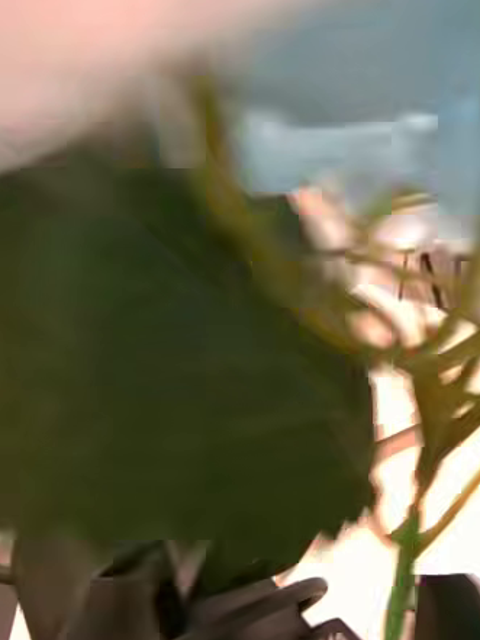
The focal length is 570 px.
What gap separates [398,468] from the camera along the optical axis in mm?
638

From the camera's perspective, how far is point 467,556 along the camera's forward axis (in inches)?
19.25

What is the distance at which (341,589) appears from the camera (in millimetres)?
513

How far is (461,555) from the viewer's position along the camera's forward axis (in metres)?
0.493

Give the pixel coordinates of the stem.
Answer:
(395, 598)
